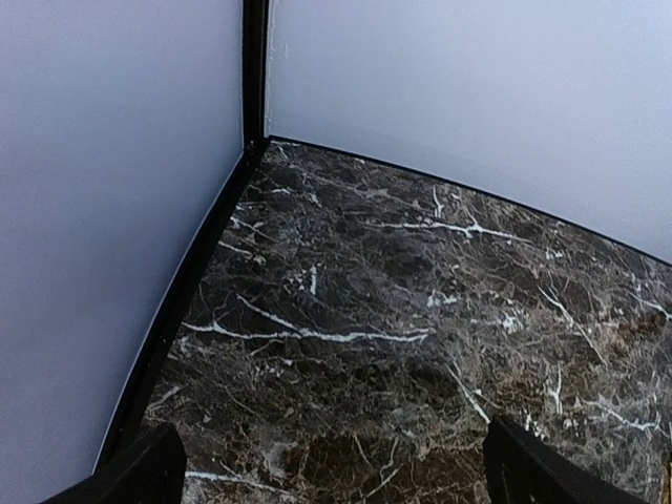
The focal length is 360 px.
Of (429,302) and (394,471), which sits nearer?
(394,471)

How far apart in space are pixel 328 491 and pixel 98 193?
0.341 m

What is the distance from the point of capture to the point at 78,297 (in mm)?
249

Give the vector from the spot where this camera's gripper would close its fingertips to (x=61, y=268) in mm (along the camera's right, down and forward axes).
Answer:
(-205, -43, 130)

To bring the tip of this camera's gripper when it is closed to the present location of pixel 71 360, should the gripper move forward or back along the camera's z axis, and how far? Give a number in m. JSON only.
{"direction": "forward", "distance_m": 0.150}

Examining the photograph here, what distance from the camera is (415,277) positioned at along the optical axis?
0.456 metres

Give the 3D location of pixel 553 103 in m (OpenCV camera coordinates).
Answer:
(0.351, -0.233, 0.449)

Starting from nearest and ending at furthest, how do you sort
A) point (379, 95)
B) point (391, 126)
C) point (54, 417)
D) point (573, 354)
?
1. point (54, 417)
2. point (573, 354)
3. point (379, 95)
4. point (391, 126)

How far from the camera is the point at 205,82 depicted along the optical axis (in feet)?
1.298

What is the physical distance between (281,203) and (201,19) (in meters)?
0.271

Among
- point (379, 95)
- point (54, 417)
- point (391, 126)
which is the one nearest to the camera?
point (54, 417)

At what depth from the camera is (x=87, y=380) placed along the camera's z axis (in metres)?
0.268

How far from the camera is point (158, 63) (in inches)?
11.19

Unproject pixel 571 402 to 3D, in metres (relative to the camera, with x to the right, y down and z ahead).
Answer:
(0.322, 0.197, 0.371)

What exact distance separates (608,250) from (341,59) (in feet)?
1.977

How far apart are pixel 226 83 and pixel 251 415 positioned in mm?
429

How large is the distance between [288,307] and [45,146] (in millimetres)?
300

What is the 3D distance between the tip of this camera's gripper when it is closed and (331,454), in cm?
26.8

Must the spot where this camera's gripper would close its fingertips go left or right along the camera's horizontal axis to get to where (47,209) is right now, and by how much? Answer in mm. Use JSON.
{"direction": "left", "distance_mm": 197}

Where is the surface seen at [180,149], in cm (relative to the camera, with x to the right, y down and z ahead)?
(-17.2, -12.1, 38.6)

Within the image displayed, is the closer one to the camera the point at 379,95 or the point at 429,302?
the point at 429,302

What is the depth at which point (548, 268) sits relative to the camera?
1.640 feet

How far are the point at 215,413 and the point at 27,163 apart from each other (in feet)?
0.922

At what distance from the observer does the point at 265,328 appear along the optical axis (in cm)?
39.1

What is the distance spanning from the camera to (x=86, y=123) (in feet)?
0.707

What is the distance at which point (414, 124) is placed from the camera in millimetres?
547

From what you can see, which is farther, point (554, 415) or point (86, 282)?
point (554, 415)
